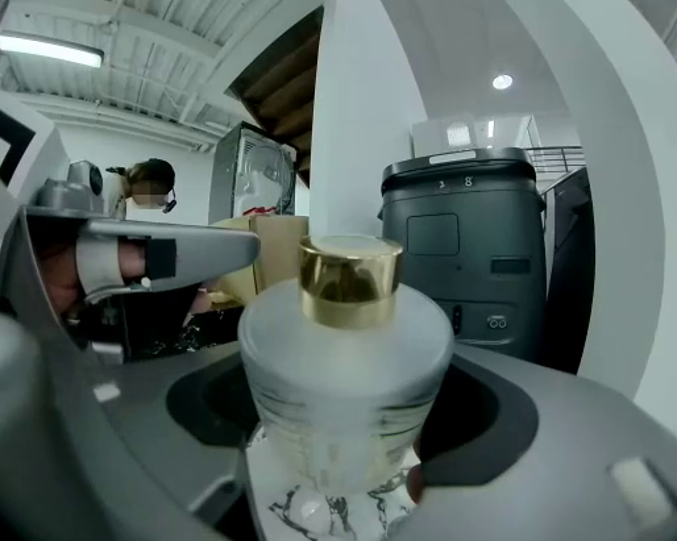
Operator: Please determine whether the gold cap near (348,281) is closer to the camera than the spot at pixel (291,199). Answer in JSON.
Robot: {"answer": true}
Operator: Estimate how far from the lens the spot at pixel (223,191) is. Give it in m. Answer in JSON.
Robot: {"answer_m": 1.283}
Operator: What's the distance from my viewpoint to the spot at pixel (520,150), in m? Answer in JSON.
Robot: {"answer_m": 0.354}
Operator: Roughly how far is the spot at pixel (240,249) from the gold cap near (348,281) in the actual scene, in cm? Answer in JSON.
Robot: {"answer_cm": 8.4}
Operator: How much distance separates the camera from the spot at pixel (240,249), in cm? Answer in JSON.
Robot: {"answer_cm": 11.0}
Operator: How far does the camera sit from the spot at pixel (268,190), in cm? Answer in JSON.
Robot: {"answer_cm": 137.9}
